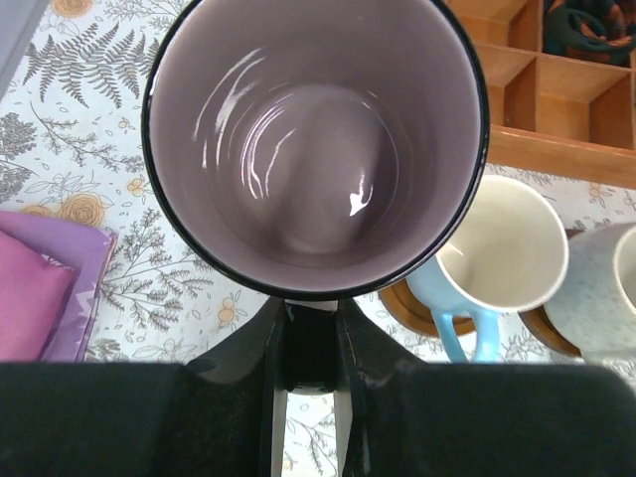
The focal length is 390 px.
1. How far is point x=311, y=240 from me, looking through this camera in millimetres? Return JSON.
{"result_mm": 149}
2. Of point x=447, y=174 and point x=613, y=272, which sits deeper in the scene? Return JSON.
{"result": "point x=613, y=272"}
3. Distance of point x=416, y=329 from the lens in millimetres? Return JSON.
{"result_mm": 306}
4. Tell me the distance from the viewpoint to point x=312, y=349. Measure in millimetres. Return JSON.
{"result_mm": 120}
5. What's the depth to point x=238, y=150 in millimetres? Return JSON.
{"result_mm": 138}
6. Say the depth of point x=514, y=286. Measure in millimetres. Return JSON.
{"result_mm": 248}
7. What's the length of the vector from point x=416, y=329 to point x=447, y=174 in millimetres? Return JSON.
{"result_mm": 217}
